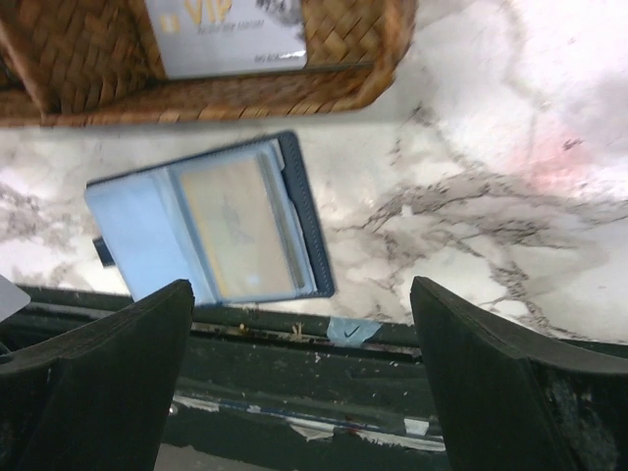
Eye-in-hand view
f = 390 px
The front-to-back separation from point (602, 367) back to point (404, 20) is 54 mm.
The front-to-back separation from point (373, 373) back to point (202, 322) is 42 mm.
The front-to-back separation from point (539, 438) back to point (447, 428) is 45 mm.
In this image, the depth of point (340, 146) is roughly 210 mm.
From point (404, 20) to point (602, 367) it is 104 mm.
